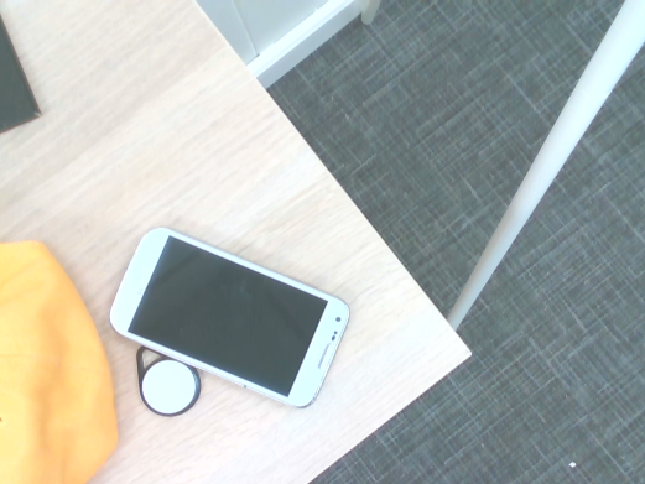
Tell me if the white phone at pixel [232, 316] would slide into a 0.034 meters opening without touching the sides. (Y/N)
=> N
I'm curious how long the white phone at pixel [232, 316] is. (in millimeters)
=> That's around 128 millimeters.
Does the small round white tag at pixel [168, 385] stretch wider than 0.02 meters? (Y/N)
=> Y
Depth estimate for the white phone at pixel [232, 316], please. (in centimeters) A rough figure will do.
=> It's roughly 43 centimeters from the lens.
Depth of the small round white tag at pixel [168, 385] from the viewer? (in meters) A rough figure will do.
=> 0.43 meters.
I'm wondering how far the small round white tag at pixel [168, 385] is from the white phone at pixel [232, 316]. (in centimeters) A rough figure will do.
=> ~5 centimeters
